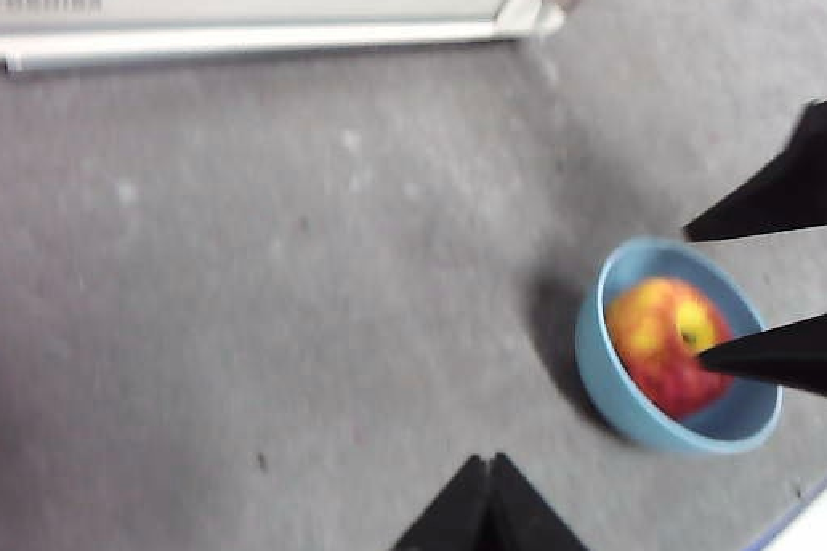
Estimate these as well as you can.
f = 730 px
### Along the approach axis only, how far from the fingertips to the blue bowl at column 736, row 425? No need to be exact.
~24 cm

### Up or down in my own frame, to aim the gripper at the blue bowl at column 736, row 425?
Down

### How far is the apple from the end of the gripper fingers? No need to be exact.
~27 cm

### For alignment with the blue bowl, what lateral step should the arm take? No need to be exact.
Right by 13 cm

